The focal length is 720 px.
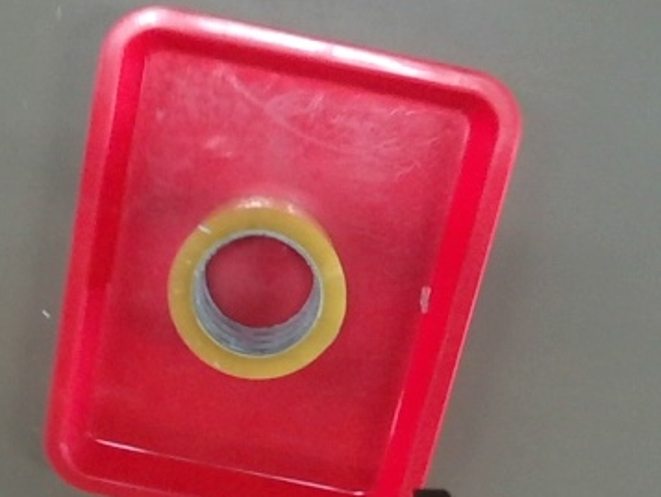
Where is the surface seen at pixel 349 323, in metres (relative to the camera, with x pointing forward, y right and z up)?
(0.510, 0.012, -0.053)

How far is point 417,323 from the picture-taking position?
20.19 inches

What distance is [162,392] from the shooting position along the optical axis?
0.51 metres

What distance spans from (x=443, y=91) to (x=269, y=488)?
30.4cm

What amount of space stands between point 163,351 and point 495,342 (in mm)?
235

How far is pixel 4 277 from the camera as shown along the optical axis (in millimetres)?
487

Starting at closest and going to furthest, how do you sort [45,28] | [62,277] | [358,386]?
[45,28] < [62,277] < [358,386]

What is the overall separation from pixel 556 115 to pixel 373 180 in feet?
0.41

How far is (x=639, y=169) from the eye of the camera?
49.9 cm

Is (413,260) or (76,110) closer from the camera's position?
(76,110)

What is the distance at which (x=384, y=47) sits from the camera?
0.47 meters

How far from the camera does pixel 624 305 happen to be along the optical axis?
0.52 m

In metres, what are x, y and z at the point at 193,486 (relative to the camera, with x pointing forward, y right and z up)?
(0.509, -0.099, -0.171)

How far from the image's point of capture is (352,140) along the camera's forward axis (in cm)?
48.1

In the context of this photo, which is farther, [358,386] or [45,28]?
[358,386]

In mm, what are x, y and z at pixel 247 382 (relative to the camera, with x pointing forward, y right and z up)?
(516, -61, -97)

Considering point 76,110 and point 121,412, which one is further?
point 121,412

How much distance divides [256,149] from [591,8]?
0.23 meters

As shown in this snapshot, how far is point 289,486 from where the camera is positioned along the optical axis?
0.53 m

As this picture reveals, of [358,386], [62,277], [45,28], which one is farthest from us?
[358,386]

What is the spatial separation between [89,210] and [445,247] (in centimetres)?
23.8

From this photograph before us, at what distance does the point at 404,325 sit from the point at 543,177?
13.7 cm

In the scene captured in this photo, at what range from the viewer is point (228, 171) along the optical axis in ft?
1.58
